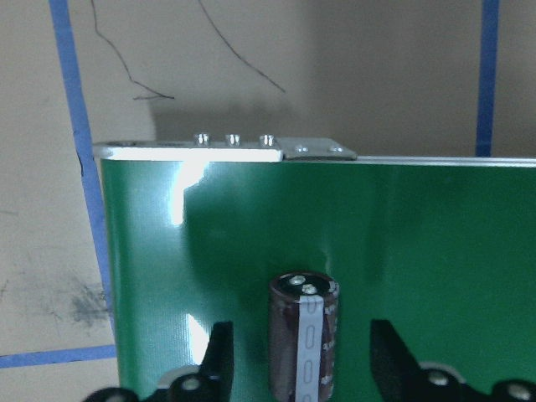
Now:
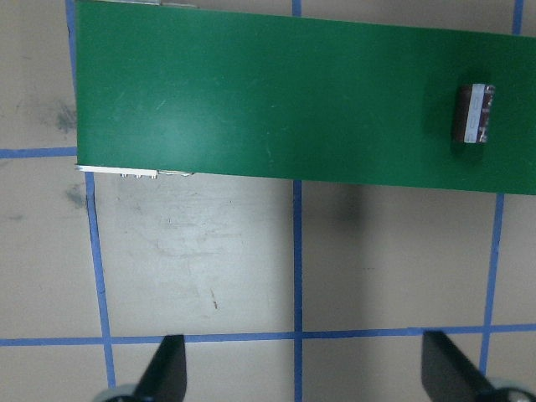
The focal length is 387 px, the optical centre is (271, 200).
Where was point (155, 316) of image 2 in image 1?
out of view
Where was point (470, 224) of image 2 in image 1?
out of view
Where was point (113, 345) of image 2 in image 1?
out of view
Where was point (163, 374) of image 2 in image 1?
on the gripper
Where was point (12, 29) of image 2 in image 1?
out of view
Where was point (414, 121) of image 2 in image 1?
out of view
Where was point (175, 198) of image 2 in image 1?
out of view
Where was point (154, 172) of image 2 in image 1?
out of view
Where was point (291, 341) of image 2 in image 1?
out of view
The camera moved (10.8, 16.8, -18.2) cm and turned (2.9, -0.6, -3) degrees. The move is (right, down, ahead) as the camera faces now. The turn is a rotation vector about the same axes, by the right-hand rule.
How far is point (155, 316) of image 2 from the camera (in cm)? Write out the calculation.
Match in image 1: out of view, so can't triangulate
Depth ≈ 48.3 cm
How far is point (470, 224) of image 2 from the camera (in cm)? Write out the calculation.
Match in image 1: out of view, so can't triangulate
Depth ≈ 46.9 cm
